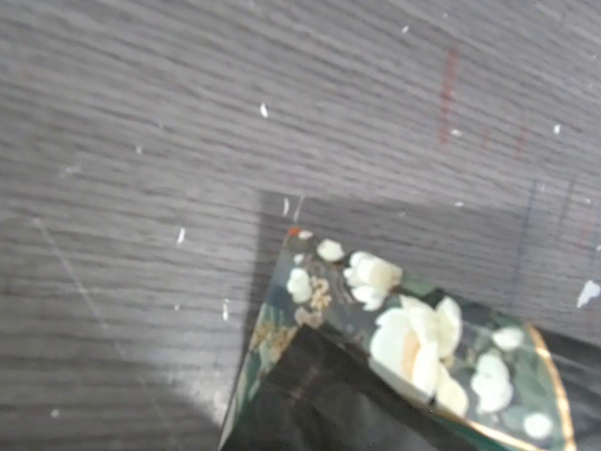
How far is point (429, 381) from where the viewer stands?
0.079 meters

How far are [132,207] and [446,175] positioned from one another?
70mm

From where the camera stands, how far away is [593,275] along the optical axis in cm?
14.7

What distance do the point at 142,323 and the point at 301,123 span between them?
0.045m

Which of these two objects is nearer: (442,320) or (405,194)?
(442,320)

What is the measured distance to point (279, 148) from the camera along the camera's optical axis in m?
0.088

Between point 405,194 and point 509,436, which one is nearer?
point 509,436

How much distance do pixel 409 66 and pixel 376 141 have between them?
0.016 metres

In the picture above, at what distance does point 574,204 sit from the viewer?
0.452 ft

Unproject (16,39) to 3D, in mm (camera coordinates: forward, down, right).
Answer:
(64, -24, -40)

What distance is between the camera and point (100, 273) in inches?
2.84

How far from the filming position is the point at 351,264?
0.279 ft

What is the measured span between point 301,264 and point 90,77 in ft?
0.150

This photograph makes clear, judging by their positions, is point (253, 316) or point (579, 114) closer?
point (253, 316)

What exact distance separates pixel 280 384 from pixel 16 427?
4.4 centimetres

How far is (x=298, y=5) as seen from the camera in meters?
0.087

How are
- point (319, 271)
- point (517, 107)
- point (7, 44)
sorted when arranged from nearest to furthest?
1. point (7, 44)
2. point (319, 271)
3. point (517, 107)

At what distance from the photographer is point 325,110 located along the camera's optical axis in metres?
0.092

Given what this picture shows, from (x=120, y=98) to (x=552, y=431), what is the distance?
85mm

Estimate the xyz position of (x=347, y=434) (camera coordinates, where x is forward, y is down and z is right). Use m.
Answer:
(0.078, 0.034, 0.008)

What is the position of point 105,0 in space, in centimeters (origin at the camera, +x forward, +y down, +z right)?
(7.0, -3.1, -2.9)

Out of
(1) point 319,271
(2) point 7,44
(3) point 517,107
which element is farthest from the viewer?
(3) point 517,107

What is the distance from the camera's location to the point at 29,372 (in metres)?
0.068
